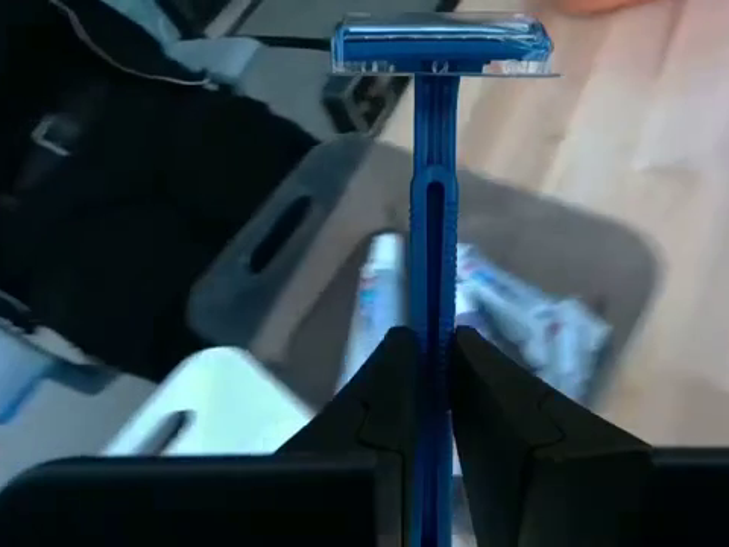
proximity winner the blue T-shaped razor at column 433, row 181 vs the spot at pixel column 655, row 315: the blue T-shaped razor at column 433, row 181
the spot at pixel column 585, row 294 camera range: 240 millimetres
farther one between the spot at pixel column 274, row 199 and the spot at pixel column 641, row 353: the spot at pixel column 274, row 199
point-to-point distance the grey tray at column 549, row 289–the blue T-shaped razor at column 433, row 181: 195 millimetres
lens-to-grey tray at column 549, row 289 distance: 263 millimetres
real distance the spot at pixel column 641, row 353 to the spot at pixel column 585, row 294: 50 millimetres
depth of the spot at pixel column 624, row 63: 355 millimetres
camera-to-spot at pixel column 726, row 441 distance: 219 millimetres
